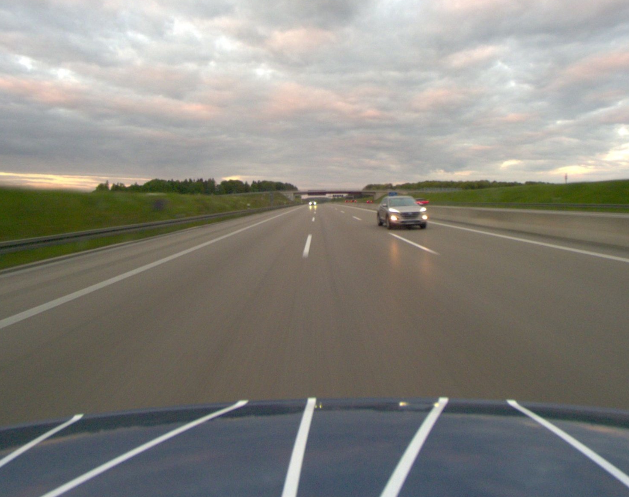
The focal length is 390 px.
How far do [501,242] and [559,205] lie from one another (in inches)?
1392

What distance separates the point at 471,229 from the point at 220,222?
756 inches

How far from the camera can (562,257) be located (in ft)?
32.5

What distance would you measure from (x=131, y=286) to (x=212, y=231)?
1419 cm

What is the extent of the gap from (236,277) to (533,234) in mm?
11394

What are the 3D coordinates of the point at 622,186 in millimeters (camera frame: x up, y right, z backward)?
(6691, 32511, -40765)

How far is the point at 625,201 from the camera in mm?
38007

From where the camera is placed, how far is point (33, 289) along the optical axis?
322 inches

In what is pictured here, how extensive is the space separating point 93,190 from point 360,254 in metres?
17.2

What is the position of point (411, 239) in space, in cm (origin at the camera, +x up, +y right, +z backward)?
(38, 368, -1478)

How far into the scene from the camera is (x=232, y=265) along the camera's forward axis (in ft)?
33.7

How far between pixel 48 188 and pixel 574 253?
67.8 ft

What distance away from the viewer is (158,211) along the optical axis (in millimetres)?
26681

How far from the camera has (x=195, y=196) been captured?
37332 millimetres

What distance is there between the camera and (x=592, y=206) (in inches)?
1621

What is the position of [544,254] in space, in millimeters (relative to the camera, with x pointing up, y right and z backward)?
(-134, 6106, -10456)

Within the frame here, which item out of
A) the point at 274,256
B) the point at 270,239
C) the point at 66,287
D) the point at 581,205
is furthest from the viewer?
the point at 581,205

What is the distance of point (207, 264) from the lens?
35.0 feet

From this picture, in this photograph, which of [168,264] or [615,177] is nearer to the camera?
[168,264]

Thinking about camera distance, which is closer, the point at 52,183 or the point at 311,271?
the point at 311,271

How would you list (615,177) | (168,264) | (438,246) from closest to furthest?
(168,264)
(438,246)
(615,177)

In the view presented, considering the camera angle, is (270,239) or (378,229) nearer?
(270,239)

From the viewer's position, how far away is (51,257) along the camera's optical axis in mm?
12149
